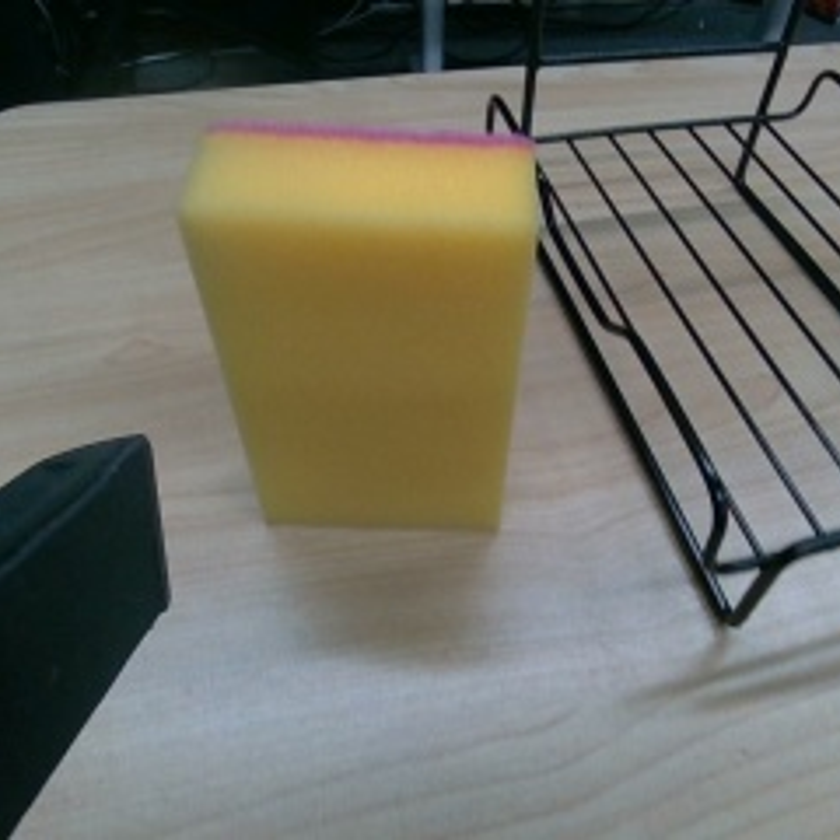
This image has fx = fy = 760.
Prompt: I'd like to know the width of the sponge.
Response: 6.7 cm.

